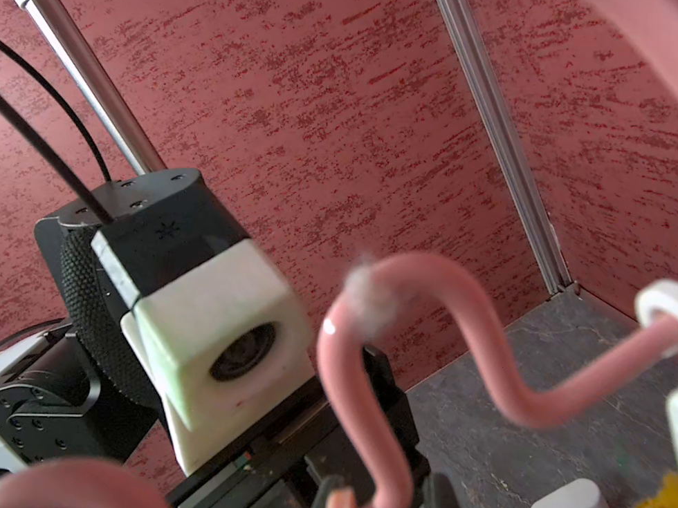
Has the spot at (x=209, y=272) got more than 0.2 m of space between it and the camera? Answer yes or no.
No
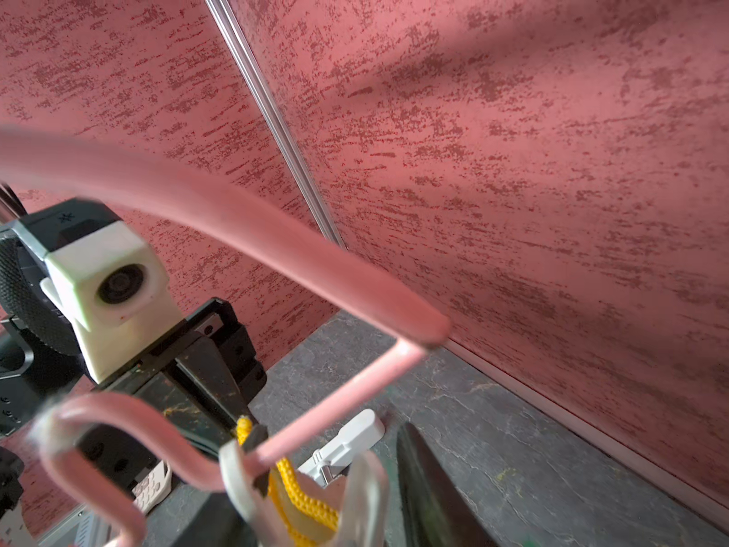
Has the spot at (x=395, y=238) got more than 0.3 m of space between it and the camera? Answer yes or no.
Yes
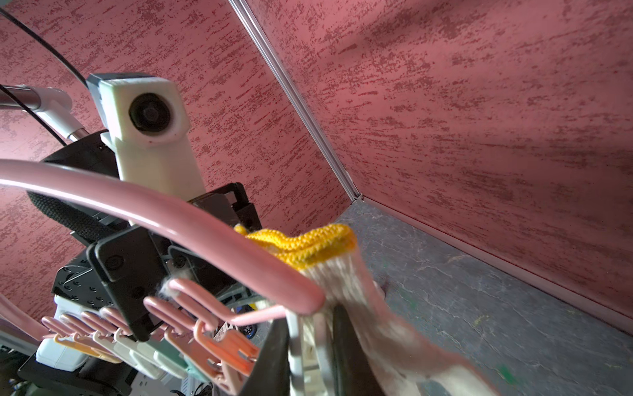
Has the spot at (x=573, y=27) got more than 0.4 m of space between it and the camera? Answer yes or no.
No
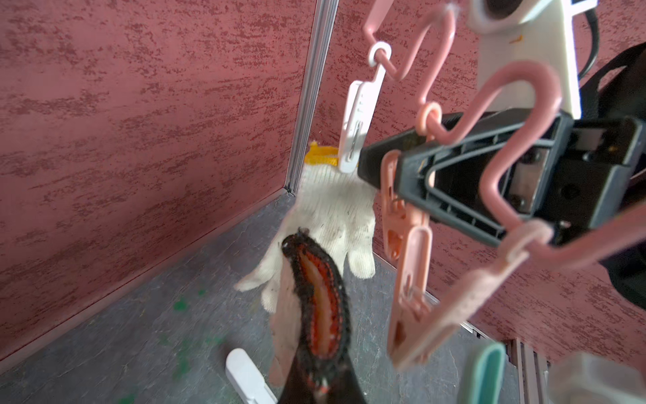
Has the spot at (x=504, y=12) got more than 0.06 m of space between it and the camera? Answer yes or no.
Yes
